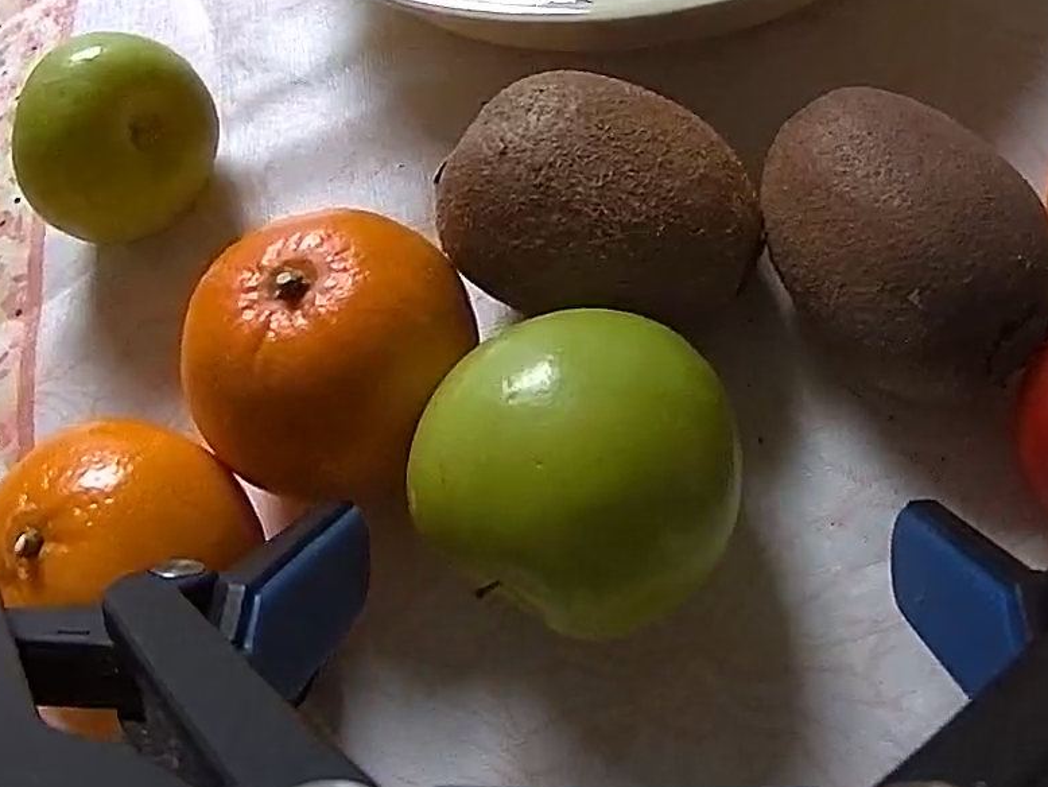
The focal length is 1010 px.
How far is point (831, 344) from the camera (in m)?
0.188
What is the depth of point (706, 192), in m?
0.188
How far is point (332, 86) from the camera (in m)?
0.258
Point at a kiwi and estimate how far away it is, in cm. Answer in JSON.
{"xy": [581, 187], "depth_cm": 18.5}
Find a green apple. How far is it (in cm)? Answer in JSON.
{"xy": [574, 468], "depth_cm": 15.0}
